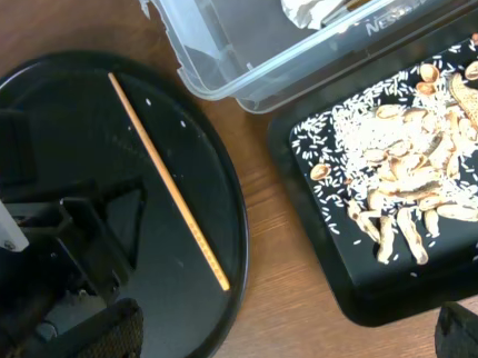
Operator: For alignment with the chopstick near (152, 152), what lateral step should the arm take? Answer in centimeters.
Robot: About 13.3 centimeters left, I think.
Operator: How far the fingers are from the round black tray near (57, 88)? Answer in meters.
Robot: The round black tray near (57, 88) is 0.397 meters away.
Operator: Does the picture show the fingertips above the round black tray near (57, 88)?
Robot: No.
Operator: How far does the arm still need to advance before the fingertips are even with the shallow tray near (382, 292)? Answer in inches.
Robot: 7.0 inches.
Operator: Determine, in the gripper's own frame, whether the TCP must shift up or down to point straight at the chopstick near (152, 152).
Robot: In the gripper frame, pointing straight at the chopstick near (152, 152) requires the gripper to move down.
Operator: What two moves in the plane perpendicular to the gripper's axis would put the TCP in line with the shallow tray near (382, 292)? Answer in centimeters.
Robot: The alignment correction needed for the shallow tray near (382, 292) in the tool frame is 8.3 centimeters right and 14.4 centimeters down.
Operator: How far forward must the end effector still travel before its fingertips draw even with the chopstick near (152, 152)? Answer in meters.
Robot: Roughly 0.262 meters ahead of the tips.
